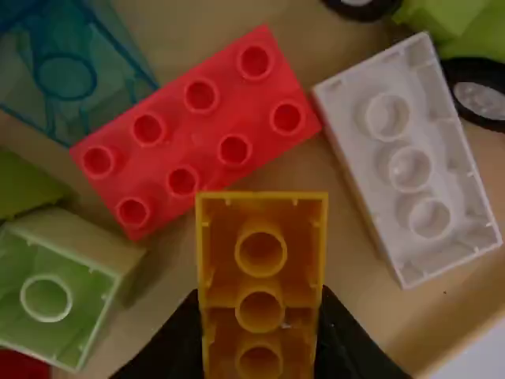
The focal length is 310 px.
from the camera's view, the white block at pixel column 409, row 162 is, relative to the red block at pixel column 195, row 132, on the right.
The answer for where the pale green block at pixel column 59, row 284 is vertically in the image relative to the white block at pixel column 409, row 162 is down.
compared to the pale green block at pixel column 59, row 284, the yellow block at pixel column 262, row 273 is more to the right in this shot.
